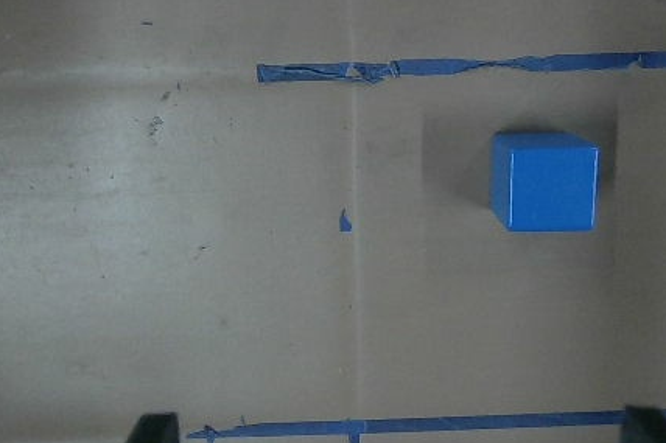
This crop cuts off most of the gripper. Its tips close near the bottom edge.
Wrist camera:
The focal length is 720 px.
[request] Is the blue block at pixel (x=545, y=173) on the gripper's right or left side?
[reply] right
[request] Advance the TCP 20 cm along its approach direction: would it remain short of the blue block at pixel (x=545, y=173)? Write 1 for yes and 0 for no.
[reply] 1
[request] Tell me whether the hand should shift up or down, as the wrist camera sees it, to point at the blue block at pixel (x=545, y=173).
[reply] up
